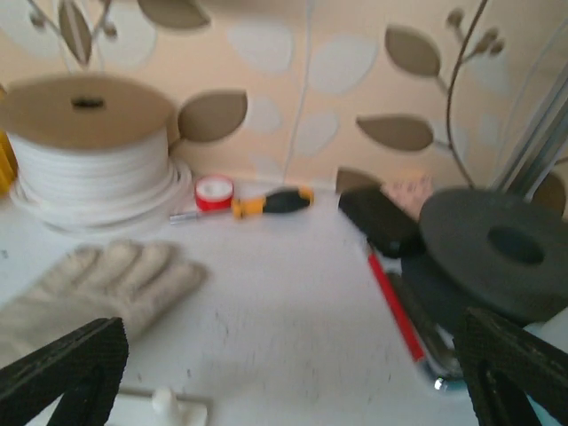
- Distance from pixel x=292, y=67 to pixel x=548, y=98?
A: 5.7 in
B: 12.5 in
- B
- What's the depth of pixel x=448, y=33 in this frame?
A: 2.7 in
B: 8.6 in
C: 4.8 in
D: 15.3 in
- D
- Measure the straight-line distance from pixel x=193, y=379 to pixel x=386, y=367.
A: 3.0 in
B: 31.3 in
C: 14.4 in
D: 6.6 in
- D
